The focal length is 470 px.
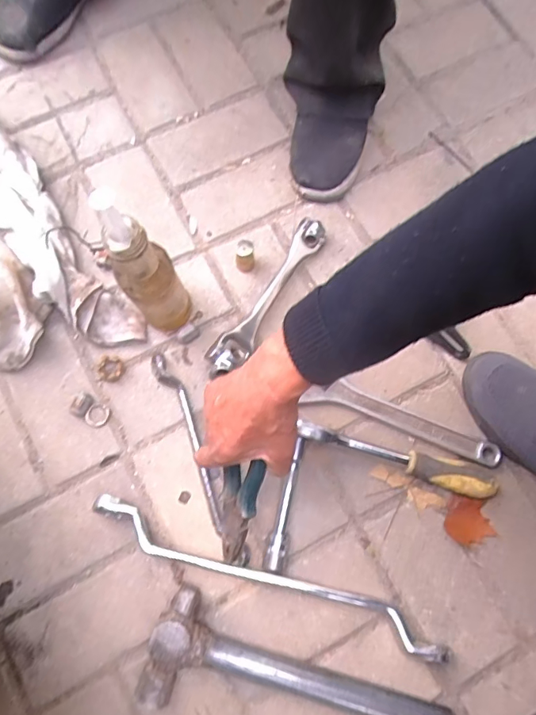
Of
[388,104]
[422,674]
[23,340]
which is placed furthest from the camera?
[388,104]

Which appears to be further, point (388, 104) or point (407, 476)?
point (388, 104)

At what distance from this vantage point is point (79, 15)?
0.74 metres

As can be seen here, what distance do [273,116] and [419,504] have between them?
0.57 m

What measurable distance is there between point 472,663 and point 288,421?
0.36m

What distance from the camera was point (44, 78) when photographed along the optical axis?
2.329 ft

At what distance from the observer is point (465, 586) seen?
536mm

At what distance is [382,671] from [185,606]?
22.6 cm

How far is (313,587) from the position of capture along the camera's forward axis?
51.2 centimetres

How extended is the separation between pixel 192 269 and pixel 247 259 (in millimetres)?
80

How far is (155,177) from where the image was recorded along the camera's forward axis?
0.67 meters

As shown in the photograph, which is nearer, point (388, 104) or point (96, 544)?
point (96, 544)

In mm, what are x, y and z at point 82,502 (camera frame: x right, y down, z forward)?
(-216, 169, 554)

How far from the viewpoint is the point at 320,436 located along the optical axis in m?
0.54

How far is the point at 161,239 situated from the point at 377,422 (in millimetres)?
372

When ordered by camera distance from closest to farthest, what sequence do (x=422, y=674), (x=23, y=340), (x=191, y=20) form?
1. (x=422, y=674)
2. (x=23, y=340)
3. (x=191, y=20)

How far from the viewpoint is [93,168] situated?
675 millimetres

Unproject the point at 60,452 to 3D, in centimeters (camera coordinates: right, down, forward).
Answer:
(-24.9, 11.4, 56.9)

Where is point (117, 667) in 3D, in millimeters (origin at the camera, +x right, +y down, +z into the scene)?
(-161, 333, 510)

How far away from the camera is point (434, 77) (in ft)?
2.37

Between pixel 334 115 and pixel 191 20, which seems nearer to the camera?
pixel 334 115

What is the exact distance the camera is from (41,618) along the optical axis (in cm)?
52.4

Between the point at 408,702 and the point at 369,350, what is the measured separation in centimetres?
39.0
